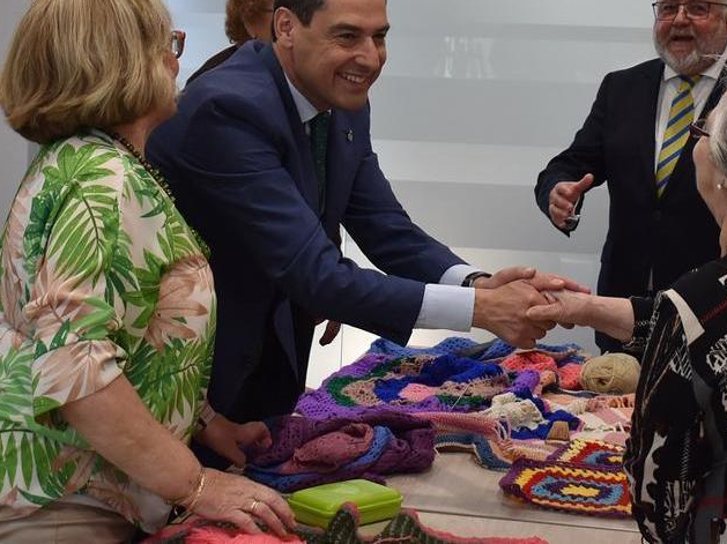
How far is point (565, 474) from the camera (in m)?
2.166
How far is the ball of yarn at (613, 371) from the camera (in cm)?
274.6
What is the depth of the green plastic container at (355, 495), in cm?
197.7
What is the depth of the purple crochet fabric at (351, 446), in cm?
220.3
